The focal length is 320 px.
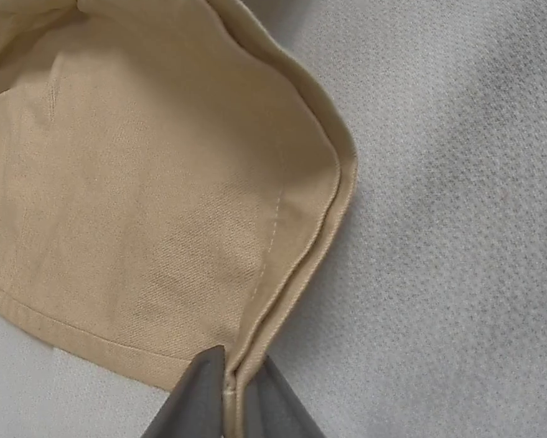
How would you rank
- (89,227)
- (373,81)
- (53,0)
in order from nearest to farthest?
(373,81) → (89,227) → (53,0)

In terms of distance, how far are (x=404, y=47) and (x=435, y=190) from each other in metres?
0.044

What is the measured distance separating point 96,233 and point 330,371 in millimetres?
105

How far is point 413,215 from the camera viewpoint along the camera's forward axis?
0.080m

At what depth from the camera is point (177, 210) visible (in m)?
0.109

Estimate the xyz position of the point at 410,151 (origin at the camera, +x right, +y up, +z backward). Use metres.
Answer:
(0.036, 0.017, -0.082)

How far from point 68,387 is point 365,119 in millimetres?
162

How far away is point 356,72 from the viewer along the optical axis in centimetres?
9.1

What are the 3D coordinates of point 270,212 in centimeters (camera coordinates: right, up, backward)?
(-0.1, 0.2, -9.4)

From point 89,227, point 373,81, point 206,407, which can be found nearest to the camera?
point 206,407

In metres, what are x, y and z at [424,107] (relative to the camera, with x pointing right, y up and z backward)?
(0.042, 0.029, -0.081)

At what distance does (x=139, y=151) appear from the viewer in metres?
0.124

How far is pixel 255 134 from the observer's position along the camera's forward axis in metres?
0.098

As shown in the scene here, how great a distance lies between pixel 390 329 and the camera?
0.078m

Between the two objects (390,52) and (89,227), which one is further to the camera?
(89,227)

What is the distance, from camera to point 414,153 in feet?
0.267

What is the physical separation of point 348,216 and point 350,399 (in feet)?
0.156

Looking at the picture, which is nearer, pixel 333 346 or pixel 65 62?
pixel 333 346

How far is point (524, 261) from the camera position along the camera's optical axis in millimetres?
67

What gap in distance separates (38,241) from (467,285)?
18.2cm

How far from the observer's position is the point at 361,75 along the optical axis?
0.091 m

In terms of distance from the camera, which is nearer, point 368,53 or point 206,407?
point 206,407

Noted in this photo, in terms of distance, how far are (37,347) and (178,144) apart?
13.0 centimetres
